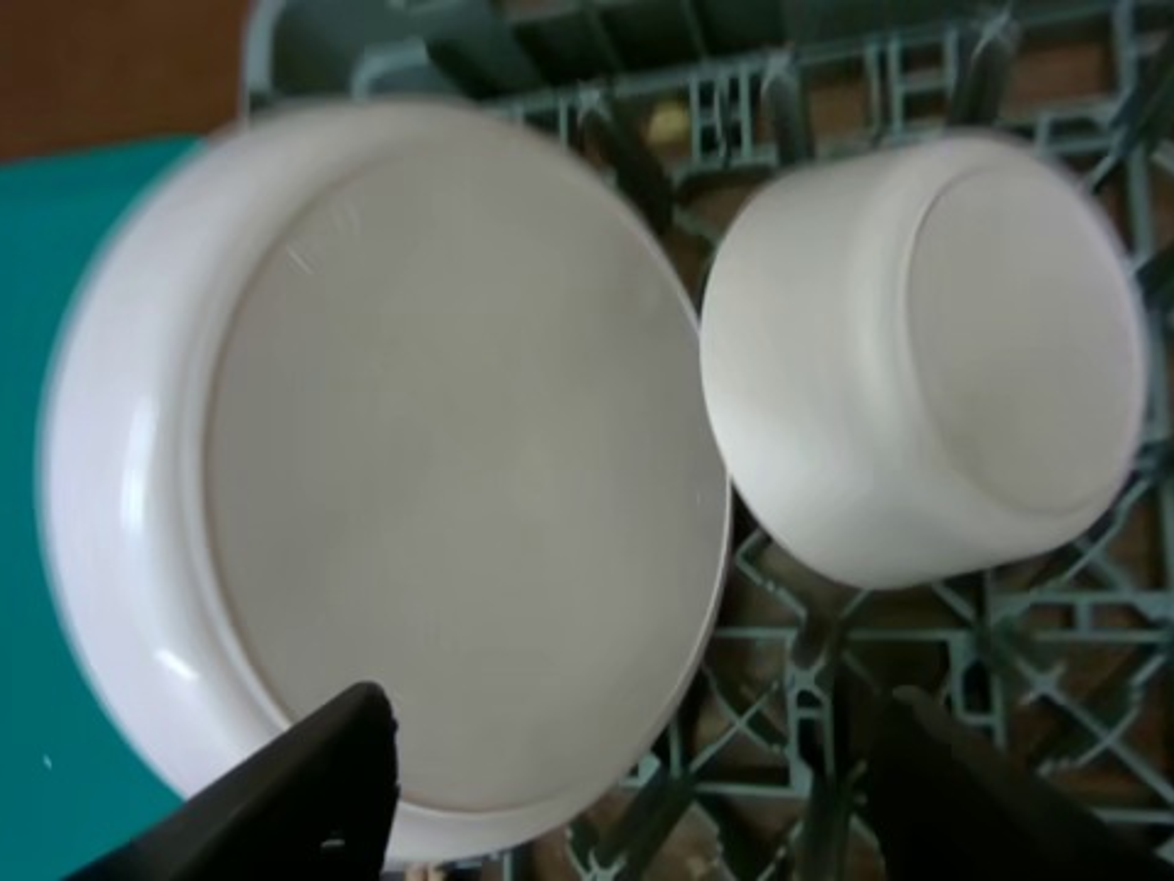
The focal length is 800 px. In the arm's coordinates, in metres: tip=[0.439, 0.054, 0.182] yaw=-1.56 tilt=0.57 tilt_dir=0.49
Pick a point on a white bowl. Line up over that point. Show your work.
White bowl: pixel (385, 475)
Spot straight below the gripper: (785, 575)
Error right in the picture ≈ -0.065 m
Error up in the picture ≈ 0.031 m
Picture right, in the arm's axes = (cos(yaw), sin(yaw)) = (cos(-1.56), sin(-1.56)) = (0.011, -1.000)
Picture up, in the arm's axes = (-sin(yaw), cos(yaw)) = (1.000, 0.011)
Move = error right × picture right + error up × picture up = -0.065 × (0.011, -1.000) + 0.031 × (1.000, 0.011) = (0.030, 0.065) m
New position = tip + move = (0.439, 0.054) + (0.030, 0.065) = (0.469, 0.119) m
Distance to move = √(0.030² + 0.065²) = 0.072 m
Lined up already (within 0.02 m)? 0.072 ≥ 0.02, so no
